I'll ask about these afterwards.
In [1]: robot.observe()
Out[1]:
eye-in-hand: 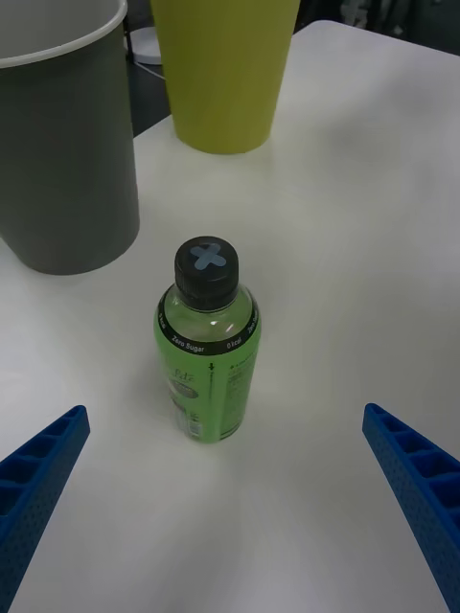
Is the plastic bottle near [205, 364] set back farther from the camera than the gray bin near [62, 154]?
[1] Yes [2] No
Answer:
2
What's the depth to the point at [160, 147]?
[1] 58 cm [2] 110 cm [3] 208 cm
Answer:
1
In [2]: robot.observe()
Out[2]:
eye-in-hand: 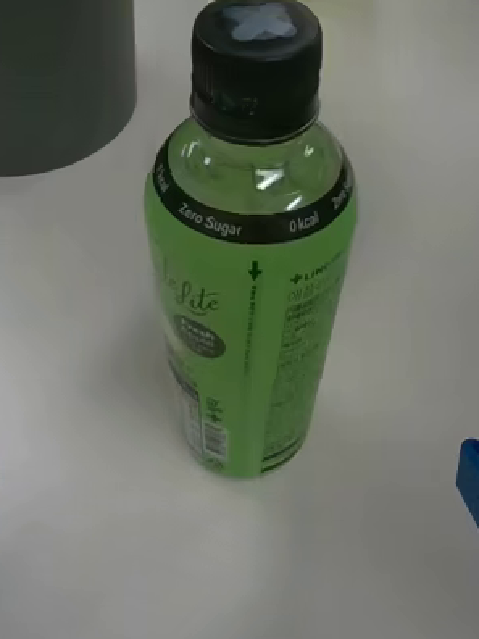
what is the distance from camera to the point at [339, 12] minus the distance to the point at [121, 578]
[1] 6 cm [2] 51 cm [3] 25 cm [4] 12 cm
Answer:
3
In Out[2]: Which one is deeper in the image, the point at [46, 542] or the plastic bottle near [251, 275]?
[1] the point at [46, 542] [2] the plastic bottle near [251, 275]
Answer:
1
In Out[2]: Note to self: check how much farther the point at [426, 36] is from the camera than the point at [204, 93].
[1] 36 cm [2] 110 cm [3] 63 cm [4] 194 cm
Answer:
1
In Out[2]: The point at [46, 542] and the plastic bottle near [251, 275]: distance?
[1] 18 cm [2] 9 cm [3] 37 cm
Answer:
1
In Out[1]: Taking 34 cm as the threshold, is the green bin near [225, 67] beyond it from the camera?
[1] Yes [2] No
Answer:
1
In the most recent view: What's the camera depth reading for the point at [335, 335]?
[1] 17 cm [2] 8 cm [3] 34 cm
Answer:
3
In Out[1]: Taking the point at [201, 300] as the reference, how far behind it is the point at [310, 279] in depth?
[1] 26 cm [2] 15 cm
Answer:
1
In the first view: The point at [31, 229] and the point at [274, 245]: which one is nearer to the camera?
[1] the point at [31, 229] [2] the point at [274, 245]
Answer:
1
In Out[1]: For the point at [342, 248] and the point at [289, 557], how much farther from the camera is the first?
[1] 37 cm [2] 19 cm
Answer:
2
